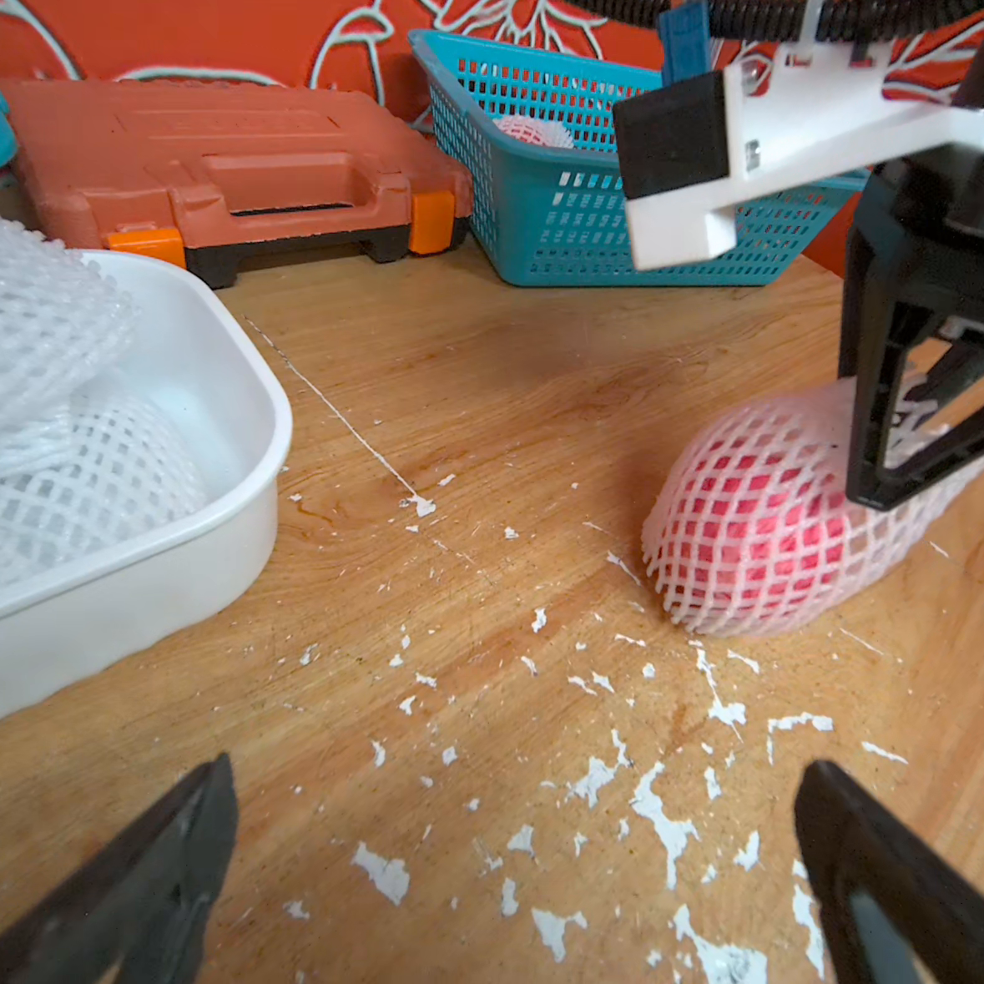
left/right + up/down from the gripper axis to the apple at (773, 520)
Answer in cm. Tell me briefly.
Go 9.3 centimeters to the right and 2.1 centimeters down.

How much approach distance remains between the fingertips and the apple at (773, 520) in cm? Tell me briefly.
Close to 11.5 centimeters.

